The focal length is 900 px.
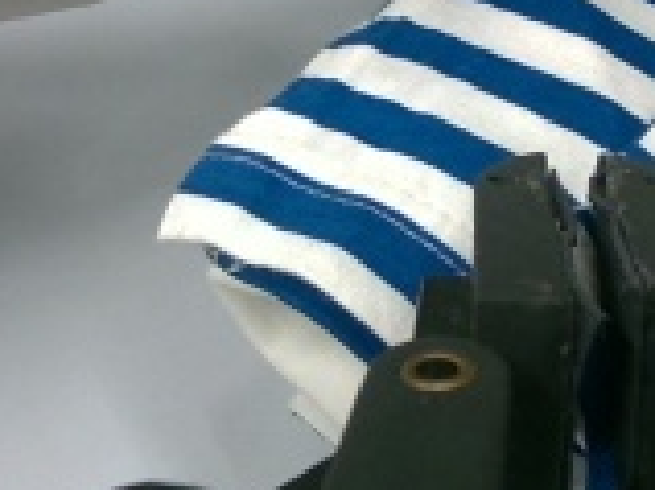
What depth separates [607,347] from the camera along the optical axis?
8.3 centimetres

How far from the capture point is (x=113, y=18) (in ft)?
0.914

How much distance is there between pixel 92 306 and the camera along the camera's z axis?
212 mm

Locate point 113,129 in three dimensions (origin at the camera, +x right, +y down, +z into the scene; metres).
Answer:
(-0.054, -0.031, 0.247)

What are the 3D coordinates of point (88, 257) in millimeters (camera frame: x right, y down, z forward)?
(-53, 2, 221)

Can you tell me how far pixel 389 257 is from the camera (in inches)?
4.71

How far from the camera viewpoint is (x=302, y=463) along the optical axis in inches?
6.73

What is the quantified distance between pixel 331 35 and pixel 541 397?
0.599ft

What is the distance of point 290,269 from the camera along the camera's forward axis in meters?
0.129

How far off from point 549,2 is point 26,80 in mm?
171

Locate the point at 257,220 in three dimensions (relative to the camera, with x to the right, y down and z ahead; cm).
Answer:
(-0.9, -0.4, 12.9)

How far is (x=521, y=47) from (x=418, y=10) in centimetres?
2.2

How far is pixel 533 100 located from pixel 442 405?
84 millimetres

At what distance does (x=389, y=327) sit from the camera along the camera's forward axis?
11.4 centimetres

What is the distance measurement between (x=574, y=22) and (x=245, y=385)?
9.5 centimetres

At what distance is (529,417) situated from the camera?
0.247 ft

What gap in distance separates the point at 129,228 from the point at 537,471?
0.162 meters

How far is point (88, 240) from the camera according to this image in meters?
0.225
